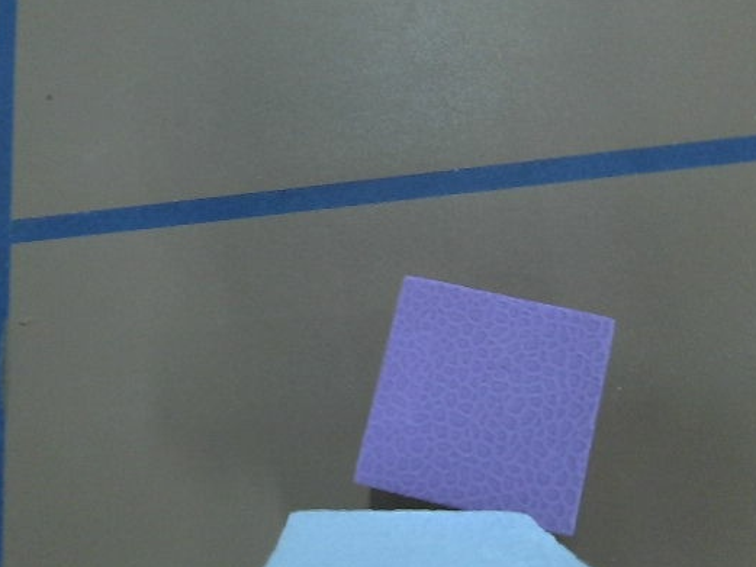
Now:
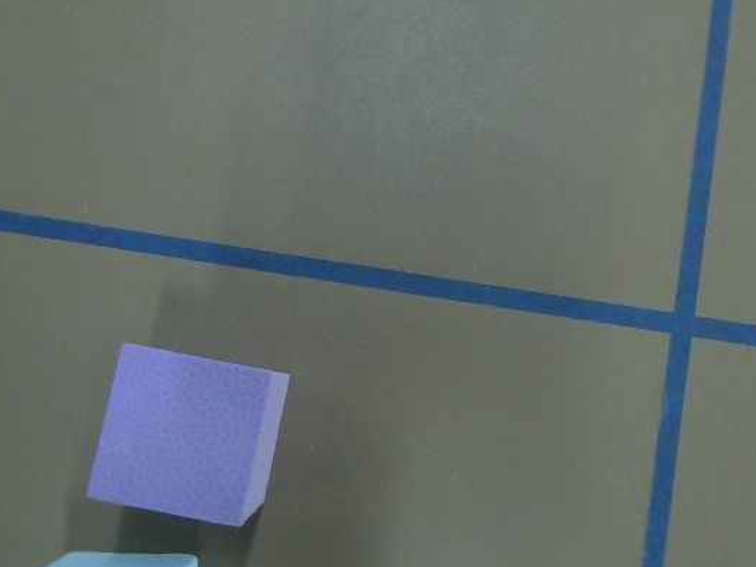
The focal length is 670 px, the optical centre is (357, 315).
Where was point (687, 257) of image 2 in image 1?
out of view
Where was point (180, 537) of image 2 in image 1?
hidden
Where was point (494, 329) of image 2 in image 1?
out of view
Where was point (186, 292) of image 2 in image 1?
[403, 239]
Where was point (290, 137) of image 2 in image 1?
[475, 28]
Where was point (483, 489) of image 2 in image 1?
out of view
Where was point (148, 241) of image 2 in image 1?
[341, 192]
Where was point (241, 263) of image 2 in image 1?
[460, 187]
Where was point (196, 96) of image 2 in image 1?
[351, 14]
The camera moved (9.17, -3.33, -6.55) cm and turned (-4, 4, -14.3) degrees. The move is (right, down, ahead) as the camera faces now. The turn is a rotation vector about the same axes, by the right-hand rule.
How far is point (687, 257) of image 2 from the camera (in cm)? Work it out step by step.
Match in image 1: out of view, so can't triangulate
Depth ≈ 32.7 cm
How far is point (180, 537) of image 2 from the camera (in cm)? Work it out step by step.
Match in image 1: hidden, so can't triangulate
Depth ≈ 31.4 cm
